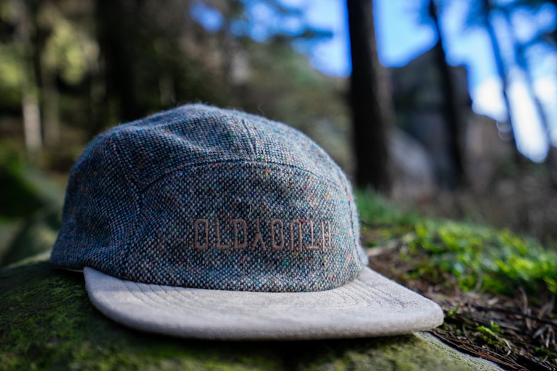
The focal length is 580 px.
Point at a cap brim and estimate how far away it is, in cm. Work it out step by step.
Pixel: (264, 309)
Edge pixels: (94, 304), (441, 314)
Size in the image = √((441 - 94)² + (314 - 304)²) = 347 px
Physical size ≈ 17.1 cm
Depth = focal length × physical size / size in the image = 580 × 17.1 / 347 = 28.6 cm
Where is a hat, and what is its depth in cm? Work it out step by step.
Pixel: (226, 233)
Edge pixels: (69, 184), (439, 307)
Size in the image = √((439 - 69)² + (307 - 184)²) = 390 px
Physical size ≈ 22.2 cm
Depth = focal length × physical size / size in the image = 580 × 22.2 / 390 = 33.0 cm
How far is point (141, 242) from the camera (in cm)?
32.3
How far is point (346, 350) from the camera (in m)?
0.283
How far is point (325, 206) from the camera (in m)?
0.350
